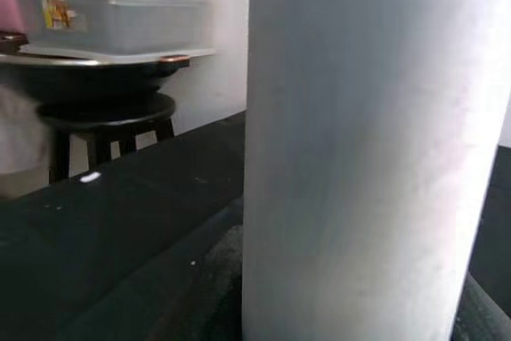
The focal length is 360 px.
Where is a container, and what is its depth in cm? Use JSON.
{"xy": [101, 12], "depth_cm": 65.5}
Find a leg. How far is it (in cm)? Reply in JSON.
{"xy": [60, 145], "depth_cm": 77.2}
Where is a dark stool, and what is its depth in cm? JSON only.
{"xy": [117, 123], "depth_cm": 73.1}
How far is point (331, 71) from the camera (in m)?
0.052
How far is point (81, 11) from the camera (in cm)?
67.4
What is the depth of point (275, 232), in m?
0.061
